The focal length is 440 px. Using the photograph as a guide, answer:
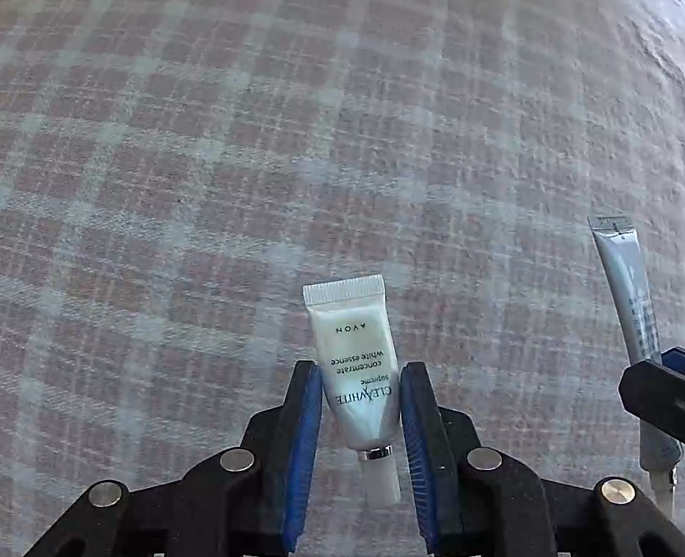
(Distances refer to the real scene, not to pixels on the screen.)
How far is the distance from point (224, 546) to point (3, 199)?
15.7cm

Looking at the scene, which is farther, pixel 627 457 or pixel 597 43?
pixel 597 43

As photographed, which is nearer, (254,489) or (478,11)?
(254,489)

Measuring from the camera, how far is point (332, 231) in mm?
154

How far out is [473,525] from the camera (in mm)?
67

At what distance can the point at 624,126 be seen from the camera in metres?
0.19

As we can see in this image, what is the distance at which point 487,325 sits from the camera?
6.21 inches

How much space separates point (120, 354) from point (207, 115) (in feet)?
0.30

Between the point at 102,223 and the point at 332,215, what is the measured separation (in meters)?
0.08

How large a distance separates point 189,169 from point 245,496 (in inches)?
4.50

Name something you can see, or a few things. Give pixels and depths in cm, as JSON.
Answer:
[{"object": "pink-and-white checked cloth", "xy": [226, 95], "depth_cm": 15.6}, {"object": "small white plastic cosmetic tube", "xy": [357, 379], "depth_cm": 11.5}]

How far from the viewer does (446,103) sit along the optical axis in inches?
6.76

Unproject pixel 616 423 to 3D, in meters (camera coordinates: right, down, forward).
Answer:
(0.120, 0.066, 0.161)

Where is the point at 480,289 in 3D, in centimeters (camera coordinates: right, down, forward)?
(5.1, 0.4, 16.0)

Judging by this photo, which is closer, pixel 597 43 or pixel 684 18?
pixel 597 43

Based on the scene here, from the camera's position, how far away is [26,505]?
0.12 m

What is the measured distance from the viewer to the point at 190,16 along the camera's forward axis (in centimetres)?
16.1

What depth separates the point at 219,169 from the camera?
151 millimetres
